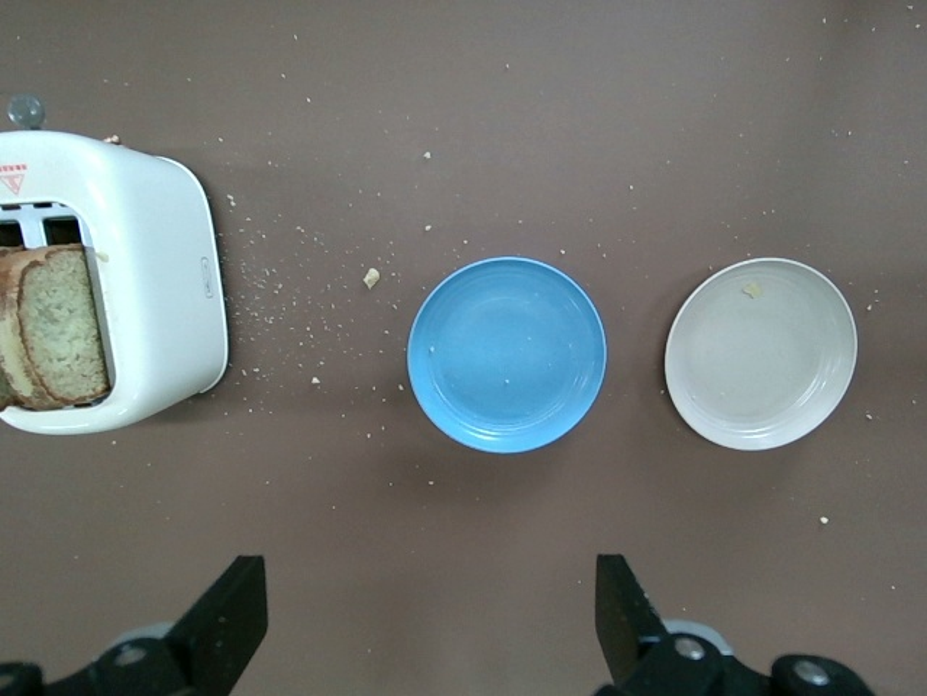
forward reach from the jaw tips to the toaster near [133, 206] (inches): 10.4
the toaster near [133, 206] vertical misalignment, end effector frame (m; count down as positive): -0.150
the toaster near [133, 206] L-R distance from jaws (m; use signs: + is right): -0.240
